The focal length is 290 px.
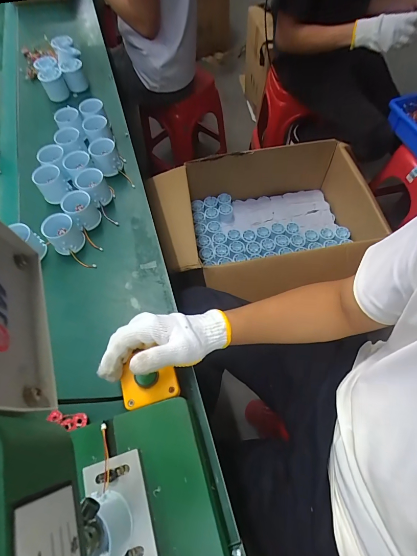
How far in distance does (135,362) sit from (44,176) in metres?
0.443

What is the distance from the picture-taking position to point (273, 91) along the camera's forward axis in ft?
3.988

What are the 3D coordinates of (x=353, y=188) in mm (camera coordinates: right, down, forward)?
(552, -342, 1103)

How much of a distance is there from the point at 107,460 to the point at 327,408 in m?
0.372

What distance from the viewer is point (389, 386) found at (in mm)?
350

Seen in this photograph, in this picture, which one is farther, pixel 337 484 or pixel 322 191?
pixel 322 191

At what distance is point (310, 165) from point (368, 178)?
0.802 ft

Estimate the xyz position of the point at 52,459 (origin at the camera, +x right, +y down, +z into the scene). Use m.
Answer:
(-0.055, 0.065, 0.103)

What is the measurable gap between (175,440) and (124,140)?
2.047ft

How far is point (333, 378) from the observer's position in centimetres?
52.1

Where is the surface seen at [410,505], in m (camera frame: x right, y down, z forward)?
(0.228, 0.257, 0.328)

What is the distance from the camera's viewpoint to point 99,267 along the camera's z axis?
50.6 centimetres

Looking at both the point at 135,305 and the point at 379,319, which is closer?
the point at 379,319

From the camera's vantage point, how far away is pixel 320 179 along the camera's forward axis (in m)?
1.249

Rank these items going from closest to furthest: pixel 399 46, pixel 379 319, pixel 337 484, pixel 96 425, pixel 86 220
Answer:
pixel 96 425
pixel 379 319
pixel 337 484
pixel 86 220
pixel 399 46

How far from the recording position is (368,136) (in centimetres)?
99.4

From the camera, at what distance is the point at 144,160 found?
1534 mm

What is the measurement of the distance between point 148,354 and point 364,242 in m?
0.740

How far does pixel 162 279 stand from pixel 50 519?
0.411 metres

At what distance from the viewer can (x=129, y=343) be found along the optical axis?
34.3 centimetres

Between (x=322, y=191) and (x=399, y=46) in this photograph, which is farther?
(x=322, y=191)

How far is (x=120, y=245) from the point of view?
529 millimetres

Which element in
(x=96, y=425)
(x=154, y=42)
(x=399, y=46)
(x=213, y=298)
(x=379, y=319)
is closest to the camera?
(x=96, y=425)
